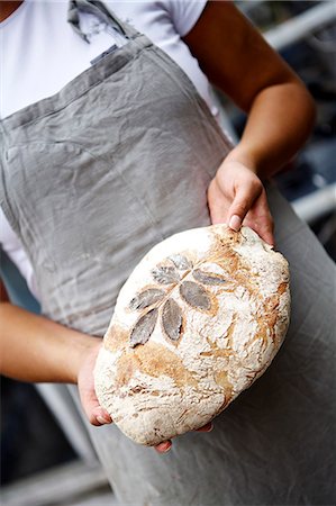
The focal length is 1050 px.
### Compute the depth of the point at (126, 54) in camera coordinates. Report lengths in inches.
49.9 inches

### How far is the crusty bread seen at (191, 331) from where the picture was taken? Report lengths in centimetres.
115.4 centimetres

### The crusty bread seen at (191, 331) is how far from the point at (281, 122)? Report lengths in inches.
13.7 inches

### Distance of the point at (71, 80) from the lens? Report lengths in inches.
49.4 inches

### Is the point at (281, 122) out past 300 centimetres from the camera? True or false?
false

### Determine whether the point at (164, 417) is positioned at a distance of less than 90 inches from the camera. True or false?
true

